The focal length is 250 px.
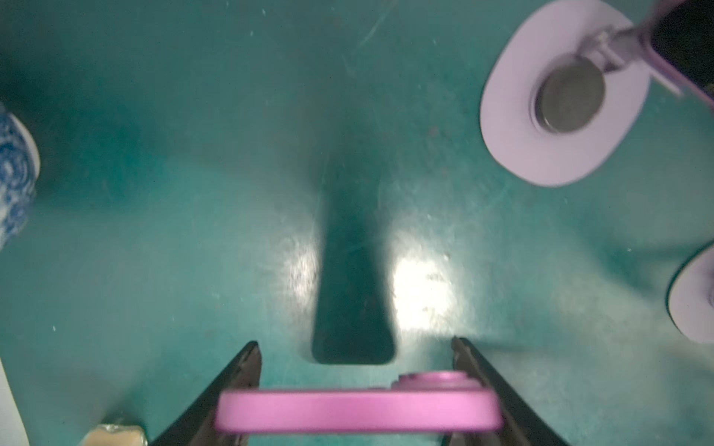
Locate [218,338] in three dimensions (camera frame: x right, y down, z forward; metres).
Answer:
(-0.098, 0.085, 0.183)

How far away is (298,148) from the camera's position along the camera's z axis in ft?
0.466

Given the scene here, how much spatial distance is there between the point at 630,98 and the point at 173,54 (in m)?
0.240

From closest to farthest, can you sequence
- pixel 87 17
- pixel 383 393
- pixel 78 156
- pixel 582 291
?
pixel 383 393, pixel 87 17, pixel 78 156, pixel 582 291

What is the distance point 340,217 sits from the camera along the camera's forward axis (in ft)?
0.504

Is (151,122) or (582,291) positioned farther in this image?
(582,291)

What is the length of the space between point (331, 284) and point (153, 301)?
0.126m

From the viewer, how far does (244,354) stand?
0.279 feet

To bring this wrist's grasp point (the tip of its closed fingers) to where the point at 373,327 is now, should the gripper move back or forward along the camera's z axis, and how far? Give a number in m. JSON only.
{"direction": "forward", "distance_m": 0.082}

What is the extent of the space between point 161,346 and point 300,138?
0.589 ft

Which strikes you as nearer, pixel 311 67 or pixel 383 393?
pixel 383 393

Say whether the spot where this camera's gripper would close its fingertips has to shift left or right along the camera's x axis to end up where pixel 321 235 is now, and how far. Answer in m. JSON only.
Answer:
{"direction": "left", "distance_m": 0.020}

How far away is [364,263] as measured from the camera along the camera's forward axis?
0.534 feet

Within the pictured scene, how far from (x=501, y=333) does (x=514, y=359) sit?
26 millimetres

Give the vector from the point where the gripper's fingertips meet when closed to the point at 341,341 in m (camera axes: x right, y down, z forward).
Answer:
(-0.008, 0.036, 0.086)

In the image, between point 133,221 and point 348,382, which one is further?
point 348,382

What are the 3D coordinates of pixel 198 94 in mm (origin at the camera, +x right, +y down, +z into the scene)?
(-83, -60, 134)

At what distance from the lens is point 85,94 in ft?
0.444

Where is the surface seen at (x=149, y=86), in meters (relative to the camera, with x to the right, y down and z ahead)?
(-0.109, -0.064, 0.134)

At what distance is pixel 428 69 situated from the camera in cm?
12.9

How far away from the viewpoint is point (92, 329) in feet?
0.597

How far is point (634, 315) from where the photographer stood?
0.172m

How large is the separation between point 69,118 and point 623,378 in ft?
1.319

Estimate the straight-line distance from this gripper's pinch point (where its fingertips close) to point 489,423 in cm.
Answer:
4.9

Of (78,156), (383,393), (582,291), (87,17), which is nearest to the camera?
(383,393)

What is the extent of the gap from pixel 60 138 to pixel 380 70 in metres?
0.184

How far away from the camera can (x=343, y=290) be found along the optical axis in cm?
16.9
